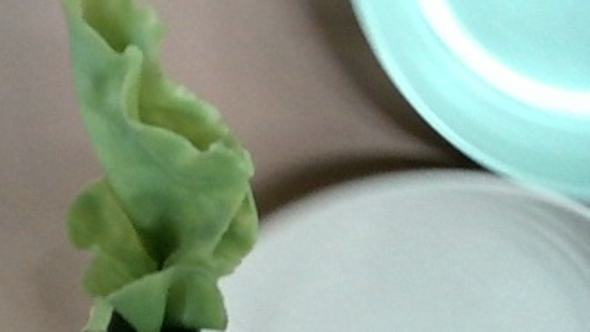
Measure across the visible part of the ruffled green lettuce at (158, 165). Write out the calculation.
Physical span ≈ 6.0 cm
Edge pixels: (151, 11), (167, 326)
Span in pixels = √((167 - 151)² + (326 - 11)²) = 315 px
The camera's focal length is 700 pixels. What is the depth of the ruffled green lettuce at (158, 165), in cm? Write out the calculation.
Distance from the camera = focal length · physical span / span in pixels = 700 · 6.0 / 315 = 13.3 cm
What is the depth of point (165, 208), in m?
0.132
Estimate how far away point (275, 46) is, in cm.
23.7
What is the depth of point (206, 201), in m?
0.131
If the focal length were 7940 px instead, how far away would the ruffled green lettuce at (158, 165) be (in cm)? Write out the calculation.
Distance from the camera = focal length · physical span / span in pixels = 7940 · 6.0 / 315 = 151.2 cm
